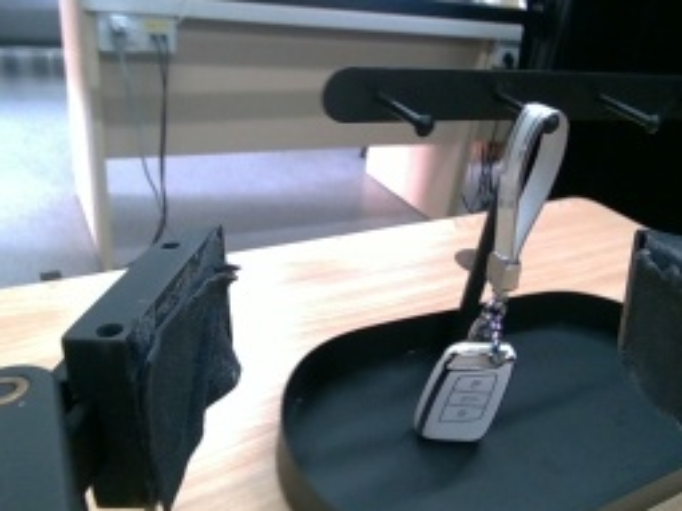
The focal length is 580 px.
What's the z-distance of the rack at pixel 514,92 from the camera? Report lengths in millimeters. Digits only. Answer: 282
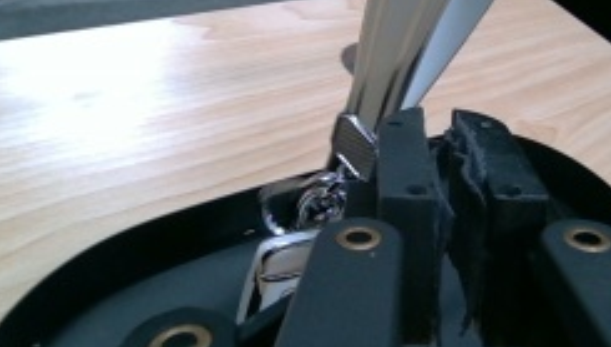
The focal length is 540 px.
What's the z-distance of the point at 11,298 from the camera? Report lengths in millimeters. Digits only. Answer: 218
